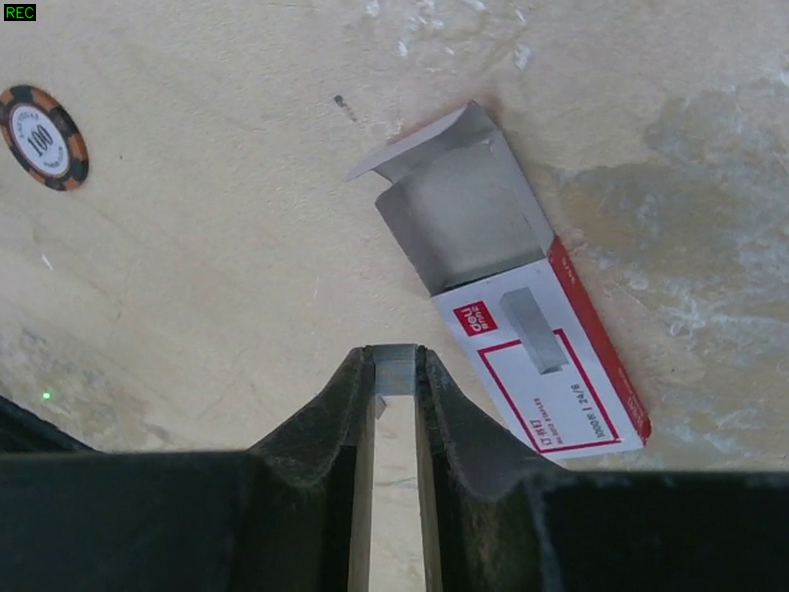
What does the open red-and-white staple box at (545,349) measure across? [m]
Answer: 0.039 meters.
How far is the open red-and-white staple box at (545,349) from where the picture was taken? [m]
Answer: 0.154 meters.
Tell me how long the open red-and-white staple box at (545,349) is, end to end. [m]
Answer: 0.108 meters.
